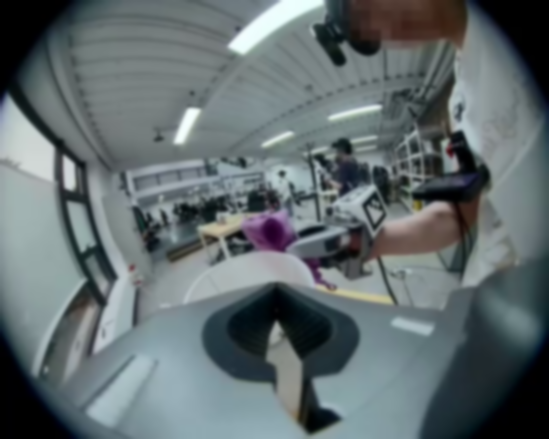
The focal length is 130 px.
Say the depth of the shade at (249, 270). About 0.17 m
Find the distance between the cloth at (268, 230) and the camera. About 0.18 m
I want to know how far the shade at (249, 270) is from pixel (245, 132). About 4.10 m
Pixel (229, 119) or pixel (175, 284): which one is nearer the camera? Pixel (175, 284)
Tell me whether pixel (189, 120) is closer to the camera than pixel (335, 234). No
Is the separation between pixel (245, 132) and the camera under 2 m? No
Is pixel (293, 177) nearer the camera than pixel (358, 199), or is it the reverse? Pixel (358, 199)
